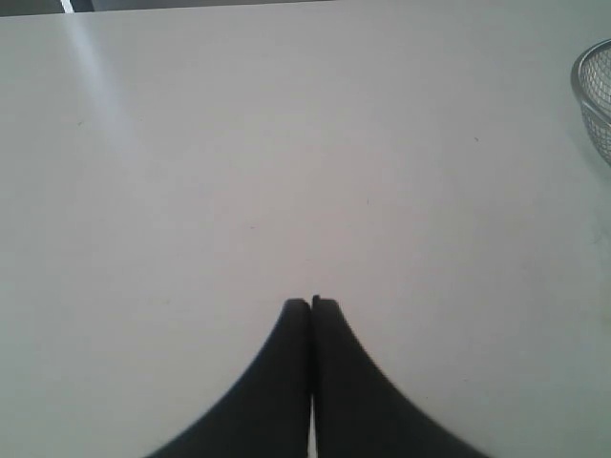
> Estimate depth: the spot at pixel (444, 372).
24.1 cm.
> Work out which of the spot at pixel (306, 222) and the spot at pixel (591, 68) is closer to the camera.
The spot at pixel (306, 222).
> how far between the spot at pixel (336, 29) and the spot at pixel (591, 68)
29.2 cm.
> Who's closer to the camera, the spot at pixel (305, 198) or the spot at pixel (336, 29)?
The spot at pixel (305, 198).
> Tell me the distance from the viewpoint to the spot at pixel (313, 196).
34.9 cm.
> So how far away from us is the spot at pixel (50, 427) in this picture?
22.8 cm.
> Distance of the spot at pixel (313, 196) relative to the spot at pixel (50, 427)?
21.1 cm.
